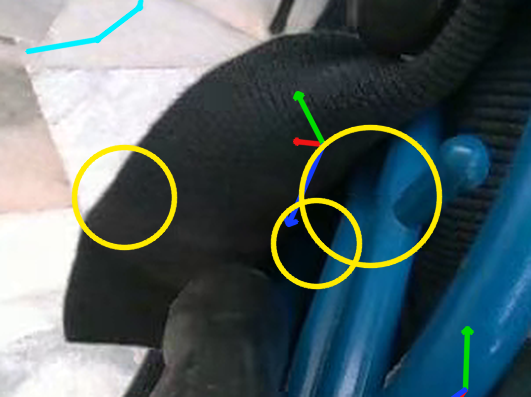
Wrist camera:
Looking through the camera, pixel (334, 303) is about 87 mm away.
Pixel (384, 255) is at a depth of 85 mm.
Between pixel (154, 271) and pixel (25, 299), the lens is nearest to pixel (154, 271).
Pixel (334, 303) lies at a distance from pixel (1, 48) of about 1011 mm.
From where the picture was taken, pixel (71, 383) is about 778 mm away.
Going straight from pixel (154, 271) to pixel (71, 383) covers 707 mm.
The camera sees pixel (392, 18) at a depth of 86 mm.
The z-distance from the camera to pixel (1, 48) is 1005 mm.
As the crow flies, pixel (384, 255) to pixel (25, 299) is 803 mm.
